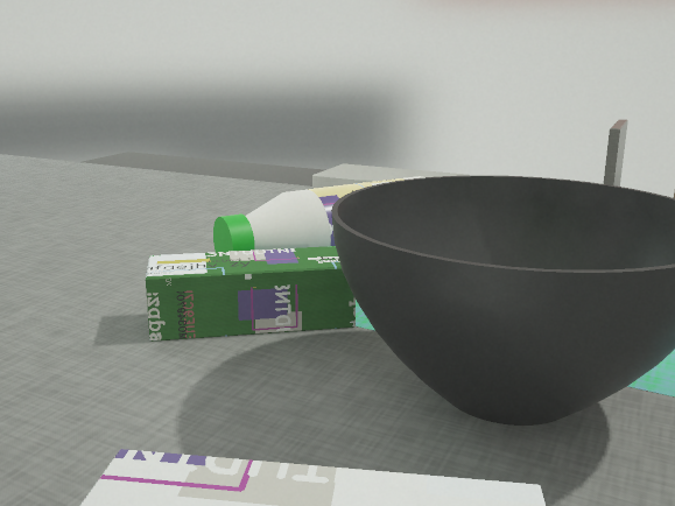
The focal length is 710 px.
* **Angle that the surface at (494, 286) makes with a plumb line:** 5°
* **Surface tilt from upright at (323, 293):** 0°
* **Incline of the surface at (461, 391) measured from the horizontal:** 49°
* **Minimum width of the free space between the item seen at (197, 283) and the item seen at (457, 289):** 26 mm
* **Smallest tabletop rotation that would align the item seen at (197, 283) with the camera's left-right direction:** 12°
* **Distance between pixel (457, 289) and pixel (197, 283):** 151 mm
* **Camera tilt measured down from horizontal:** 17°
